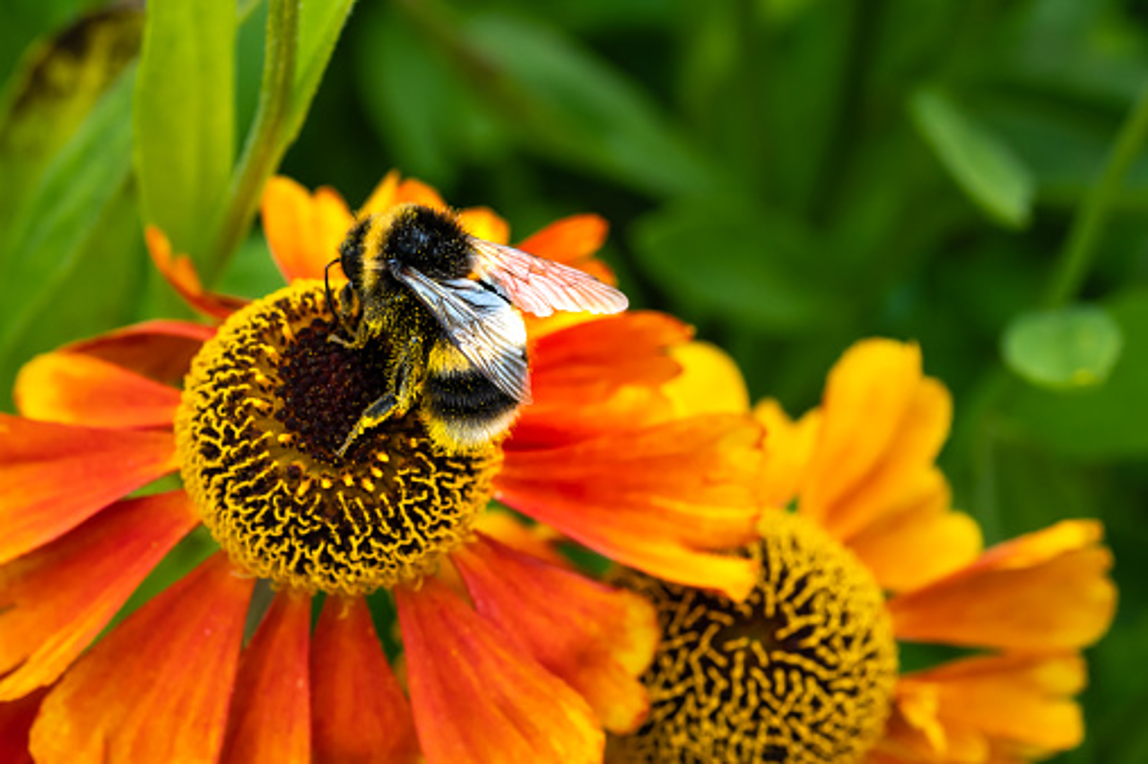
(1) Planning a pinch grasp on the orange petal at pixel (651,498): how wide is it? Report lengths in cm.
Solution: 0.9 cm
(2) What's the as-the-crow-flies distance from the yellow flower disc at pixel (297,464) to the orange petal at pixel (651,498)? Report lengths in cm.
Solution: 2.4 cm
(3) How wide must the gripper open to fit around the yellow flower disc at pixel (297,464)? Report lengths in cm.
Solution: 2.0 cm
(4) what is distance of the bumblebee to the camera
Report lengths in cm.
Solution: 14.3 cm
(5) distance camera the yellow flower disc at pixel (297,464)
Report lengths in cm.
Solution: 14.6 cm
